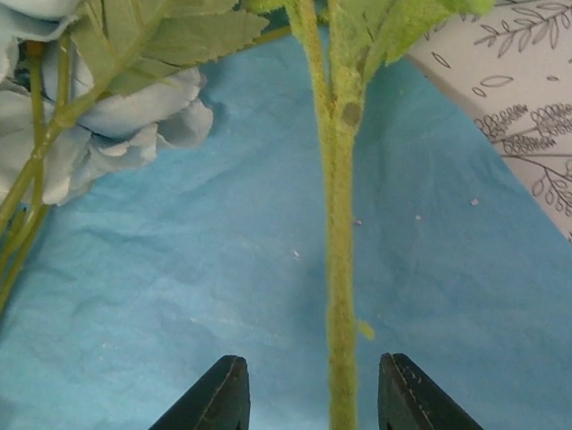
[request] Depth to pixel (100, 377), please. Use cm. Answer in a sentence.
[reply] I'd estimate 13.1 centimeters.
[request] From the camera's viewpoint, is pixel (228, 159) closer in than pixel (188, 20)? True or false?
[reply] false
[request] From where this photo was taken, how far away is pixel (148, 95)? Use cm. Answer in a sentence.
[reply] It's 12.1 centimeters away.
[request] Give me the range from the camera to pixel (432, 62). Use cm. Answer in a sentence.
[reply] The depth is 13.1 centimeters.
